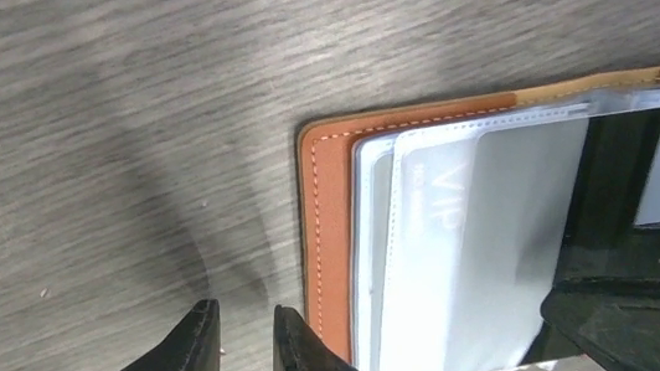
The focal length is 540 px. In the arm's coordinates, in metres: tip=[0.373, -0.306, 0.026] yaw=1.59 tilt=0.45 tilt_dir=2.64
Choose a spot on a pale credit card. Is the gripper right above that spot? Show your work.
Pale credit card: pixel (496, 233)
Going straight down, the gripper lands at: (236, 299)
Offset right in the picture ≈ 0.073 m
Offset up in the picture ≈ 0.018 m
Picture right, in the arm's axes = (cos(yaw), sin(yaw)) = (cos(1.59), sin(1.59)) = (-0.019, 1.000)
Picture up, in the arm's axes = (-sin(yaw), cos(yaw)) = (-1.000, -0.019)
Move = offset right × picture right + offset up × picture up = 0.073 × (-0.019, 1.000) + 0.018 × (-1.000, -0.019) = (-0.019, 0.073) m
Goal = tip + move = (0.373, -0.306) + (-0.019, 0.073) = (0.354, -0.233) m
Length of the move = √((-0.019)² + 0.073²) = 0.075 m
Lined up (within 0.02 m)? 0.075 ≥ 0.02, so no
